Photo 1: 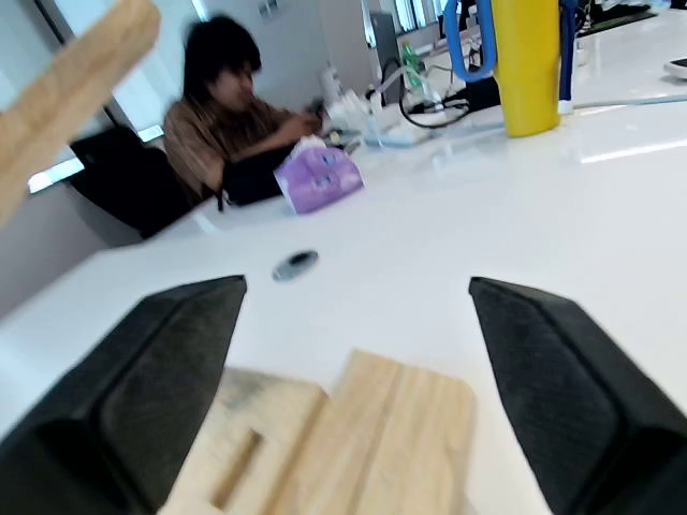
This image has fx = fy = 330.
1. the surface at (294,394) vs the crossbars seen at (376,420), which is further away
the surface at (294,394)
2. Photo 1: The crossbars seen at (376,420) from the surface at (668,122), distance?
about 425 mm
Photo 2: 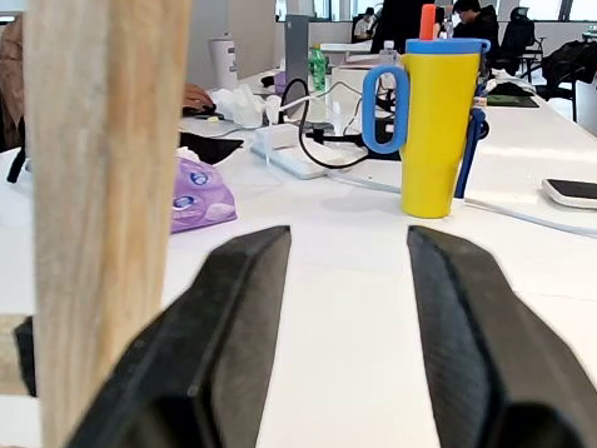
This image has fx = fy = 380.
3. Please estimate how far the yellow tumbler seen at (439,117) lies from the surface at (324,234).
about 174 mm
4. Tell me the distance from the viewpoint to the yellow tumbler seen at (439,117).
about 387 mm
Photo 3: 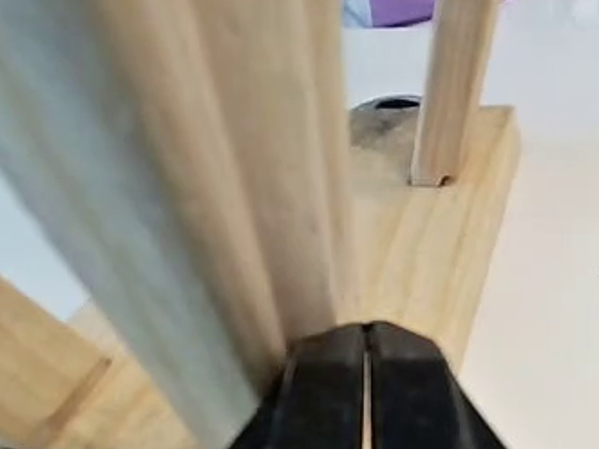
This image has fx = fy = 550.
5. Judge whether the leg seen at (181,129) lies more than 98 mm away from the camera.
nope
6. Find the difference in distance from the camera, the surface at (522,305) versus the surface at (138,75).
about 116 mm
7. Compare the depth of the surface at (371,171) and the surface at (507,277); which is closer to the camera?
the surface at (507,277)
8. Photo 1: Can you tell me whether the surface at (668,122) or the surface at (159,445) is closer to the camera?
the surface at (159,445)
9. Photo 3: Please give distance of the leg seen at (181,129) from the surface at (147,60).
about 8 mm
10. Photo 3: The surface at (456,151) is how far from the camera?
about 217 mm
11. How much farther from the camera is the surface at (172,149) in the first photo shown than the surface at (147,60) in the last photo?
988 mm
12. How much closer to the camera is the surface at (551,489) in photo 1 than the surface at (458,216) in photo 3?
148 mm
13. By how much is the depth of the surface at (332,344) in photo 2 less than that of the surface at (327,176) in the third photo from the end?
252 mm
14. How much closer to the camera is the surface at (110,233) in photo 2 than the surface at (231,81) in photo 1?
966 mm
